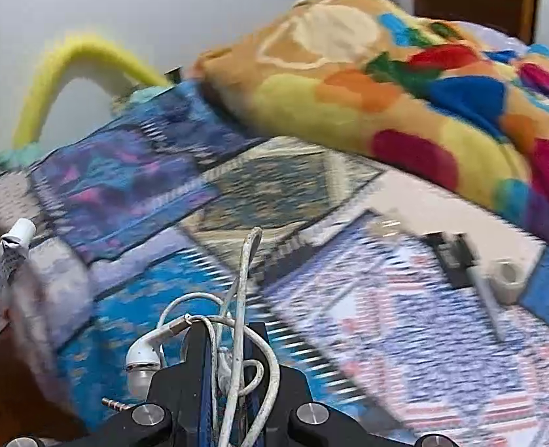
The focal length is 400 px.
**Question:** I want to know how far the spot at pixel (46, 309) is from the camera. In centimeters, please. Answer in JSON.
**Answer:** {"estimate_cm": 37.2}

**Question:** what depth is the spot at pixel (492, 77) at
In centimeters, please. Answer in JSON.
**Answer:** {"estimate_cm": 54.0}

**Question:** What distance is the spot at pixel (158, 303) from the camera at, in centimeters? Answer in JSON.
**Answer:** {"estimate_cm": 36.2}

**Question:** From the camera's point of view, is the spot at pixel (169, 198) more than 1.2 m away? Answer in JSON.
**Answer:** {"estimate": false}

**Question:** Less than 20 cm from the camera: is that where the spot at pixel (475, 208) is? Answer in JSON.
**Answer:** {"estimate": false}

